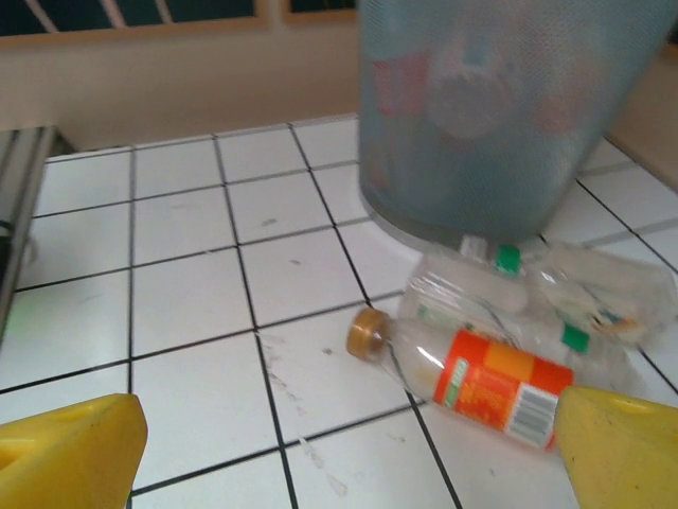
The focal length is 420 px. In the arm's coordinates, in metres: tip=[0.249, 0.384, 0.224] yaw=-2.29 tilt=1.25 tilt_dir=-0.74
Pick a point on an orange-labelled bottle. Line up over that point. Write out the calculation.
Orange-labelled bottle: at (466, 376)
Spot straight below the gripper: below the picture
Offset right in the picture ~ 0.085 m
Offset up in the picture ~ 0.092 m
Picture right, in the arm's axes = (cos(yaw), sin(yaw)) = (cos(-2.29), sin(-2.29)) = (-0.659, -0.752)
Picture up, in the arm's axes = (-sin(yaw), cos(yaw)) = (0.752, -0.659)
Move = offset right * picture right + offset up * picture up = 0.085 * (-0.659, -0.752) + 0.092 * (0.752, -0.659) = (0.013, -0.125) m
New position = tip + move = (0.249, 0.384) + (0.013, -0.125) = (0.262, 0.259) m
Distance to move = sqrt(0.013**2 + (-0.125)**2) = 0.126 m
Lined up already (within 0.02 m)? 0.126 >= 0.02, so no
